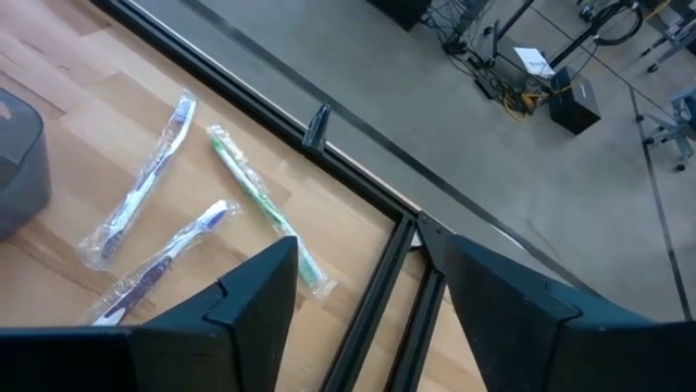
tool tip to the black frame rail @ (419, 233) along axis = 267 mm
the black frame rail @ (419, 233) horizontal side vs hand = Right
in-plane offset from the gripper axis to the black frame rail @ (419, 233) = Right: 72 mm / down: 130 mm
